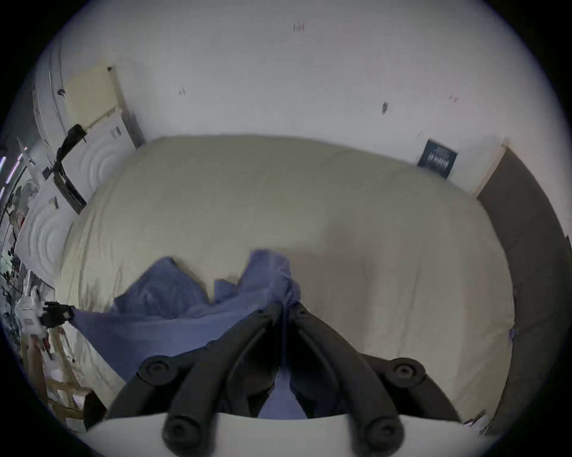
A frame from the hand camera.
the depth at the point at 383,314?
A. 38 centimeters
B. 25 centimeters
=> B
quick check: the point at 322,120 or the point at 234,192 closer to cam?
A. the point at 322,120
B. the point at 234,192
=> B
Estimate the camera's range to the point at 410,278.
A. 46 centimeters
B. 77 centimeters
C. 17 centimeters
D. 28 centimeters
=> D
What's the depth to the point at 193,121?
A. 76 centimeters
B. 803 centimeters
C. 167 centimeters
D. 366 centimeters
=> A
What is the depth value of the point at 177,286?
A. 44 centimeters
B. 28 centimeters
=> B
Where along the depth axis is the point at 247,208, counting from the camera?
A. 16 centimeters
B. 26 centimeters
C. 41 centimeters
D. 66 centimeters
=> C
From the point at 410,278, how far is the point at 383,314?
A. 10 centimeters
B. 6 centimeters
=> A
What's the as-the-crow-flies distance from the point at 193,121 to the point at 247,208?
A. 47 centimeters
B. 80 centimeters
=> B
